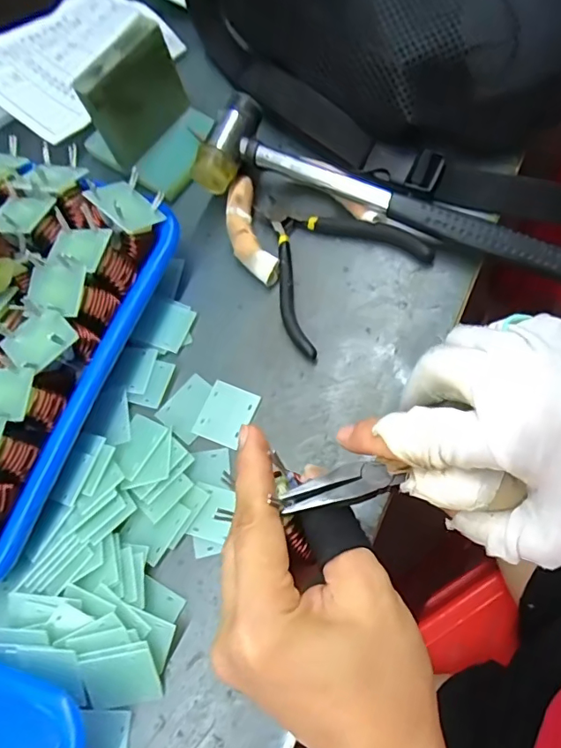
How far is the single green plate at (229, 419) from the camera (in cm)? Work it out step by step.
Edge pixels: (238, 387), (213, 443)
Physical size ≈ 3.6 cm
Apparent size = √((238 − 213)² + (443 − 387)²) = 61 px
Focal length ≈ 510 px
Distance = focal length × physical size / apparent size = 510 × 3.6 / 61 = 30.1 cm
